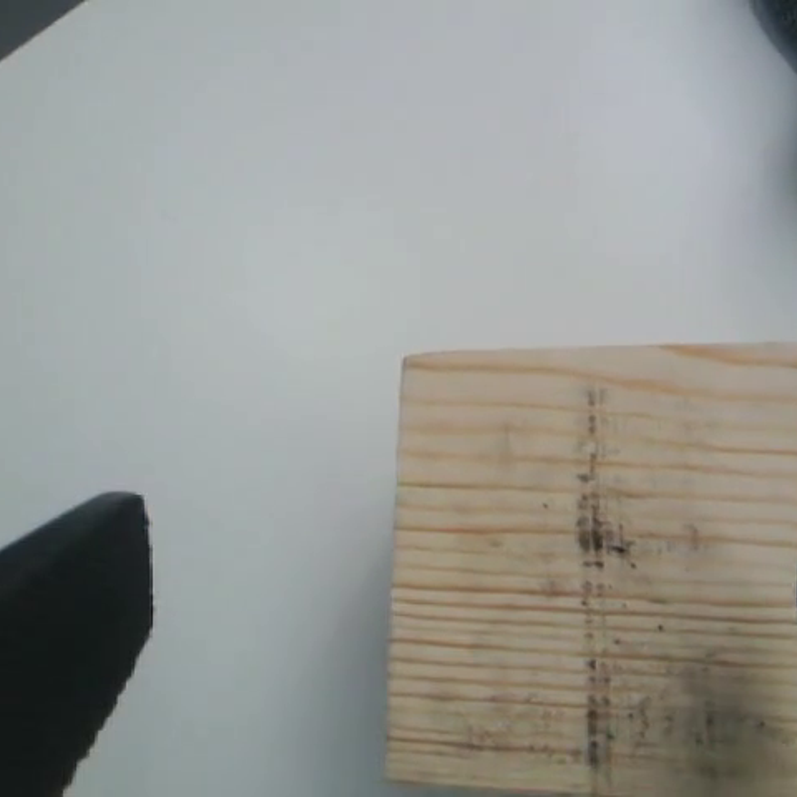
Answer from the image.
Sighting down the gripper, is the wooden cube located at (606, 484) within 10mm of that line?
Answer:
no
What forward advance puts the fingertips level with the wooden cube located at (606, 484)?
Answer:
Roughly 32mm.
